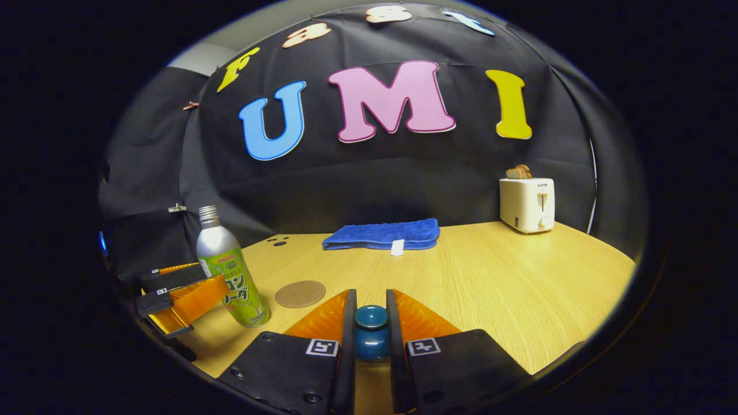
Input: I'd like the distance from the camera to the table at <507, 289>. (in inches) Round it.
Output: Roughly 8 in from the viewpoint.
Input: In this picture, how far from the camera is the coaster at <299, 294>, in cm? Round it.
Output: Around 30 cm.
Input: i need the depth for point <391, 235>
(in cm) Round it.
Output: 57 cm from the camera.
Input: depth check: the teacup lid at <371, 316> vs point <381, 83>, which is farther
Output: It's point <381, 83>.
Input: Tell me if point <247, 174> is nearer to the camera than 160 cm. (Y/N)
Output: Y.
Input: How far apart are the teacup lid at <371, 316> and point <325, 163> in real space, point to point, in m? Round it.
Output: approx 0.60 m
